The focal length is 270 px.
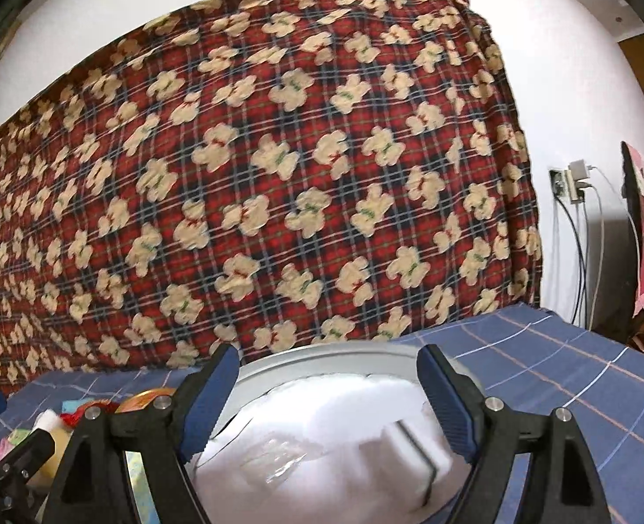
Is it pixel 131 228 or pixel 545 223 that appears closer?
pixel 131 228

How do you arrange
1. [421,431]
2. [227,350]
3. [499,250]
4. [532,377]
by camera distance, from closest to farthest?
[227,350] → [421,431] → [532,377] → [499,250]

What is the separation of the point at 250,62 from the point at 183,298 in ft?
1.40

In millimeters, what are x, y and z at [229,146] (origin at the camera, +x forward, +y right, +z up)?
(375, -143, 180)

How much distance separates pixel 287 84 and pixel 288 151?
119 millimetres

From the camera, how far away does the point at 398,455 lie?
143 mm

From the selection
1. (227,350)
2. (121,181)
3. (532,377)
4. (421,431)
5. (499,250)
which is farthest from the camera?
(499,250)

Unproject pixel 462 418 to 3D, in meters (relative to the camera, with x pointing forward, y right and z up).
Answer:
(0.065, 0.044, -0.048)

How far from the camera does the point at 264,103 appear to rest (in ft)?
1.22

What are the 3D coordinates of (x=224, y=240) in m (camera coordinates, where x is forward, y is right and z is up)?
(0.399, -0.151, 0.034)

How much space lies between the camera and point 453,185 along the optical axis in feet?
1.42

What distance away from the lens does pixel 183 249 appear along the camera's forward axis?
387 millimetres

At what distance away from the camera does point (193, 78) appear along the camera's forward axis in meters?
0.37

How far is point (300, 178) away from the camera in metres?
0.41

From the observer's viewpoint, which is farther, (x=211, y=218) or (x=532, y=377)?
(x=211, y=218)

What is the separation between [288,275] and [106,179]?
379 millimetres

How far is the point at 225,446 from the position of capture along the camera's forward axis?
21.8 cm

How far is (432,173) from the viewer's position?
0.43m

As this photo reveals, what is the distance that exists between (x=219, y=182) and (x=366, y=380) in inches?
13.90

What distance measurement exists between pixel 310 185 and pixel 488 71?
1.603 feet

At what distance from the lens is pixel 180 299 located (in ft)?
1.31

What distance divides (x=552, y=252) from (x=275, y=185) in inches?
25.98
